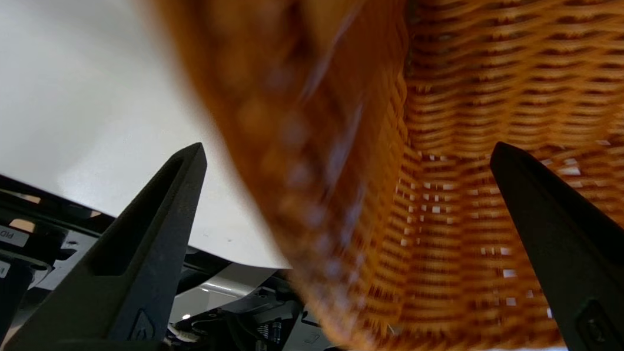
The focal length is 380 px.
distance from camera to the point at (413,5) (inches):
5.2
the point at (12,145) or the point at (422,89) in front:
point at (422,89)
camera depth of the point at (299,340) (inches):
18.0
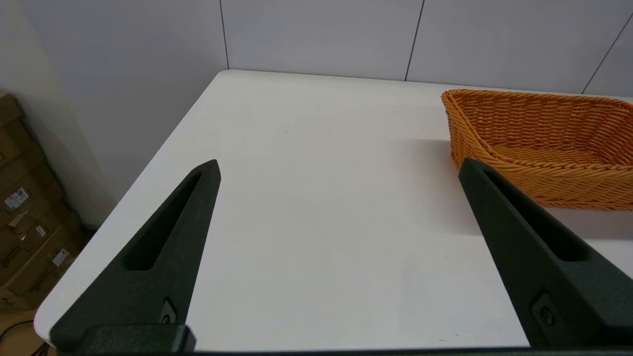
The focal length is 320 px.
distance from camera to the point at (325,175) (inches):
17.4
the point at (139,266) or the point at (273,138) in front:
point at (139,266)
camera depth of the point at (287,216) (inches):
14.9
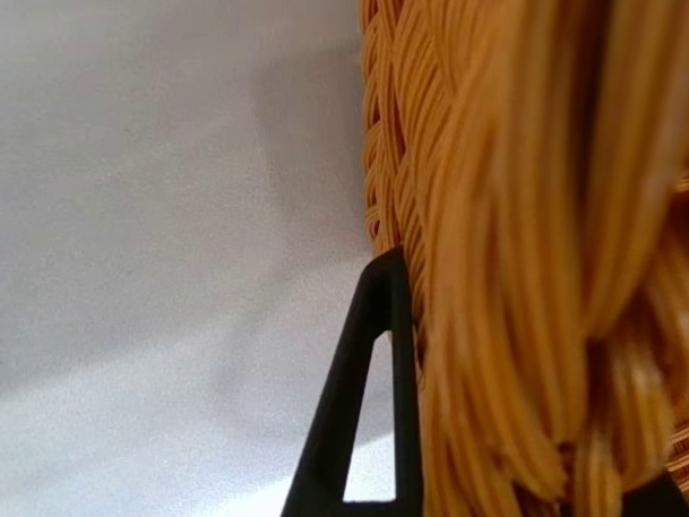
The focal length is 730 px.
distance from camera to the point at (39,109) (inches):
4.9
camera depth of the point at (188,83) (inches):
5.2
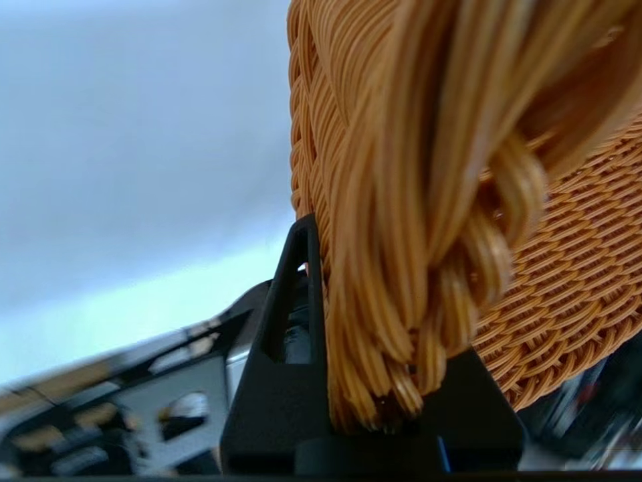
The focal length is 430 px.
distance from camera to the point at (166,140) (inches):
12.1
camera depth of the point at (48,251) (inches):
11.8
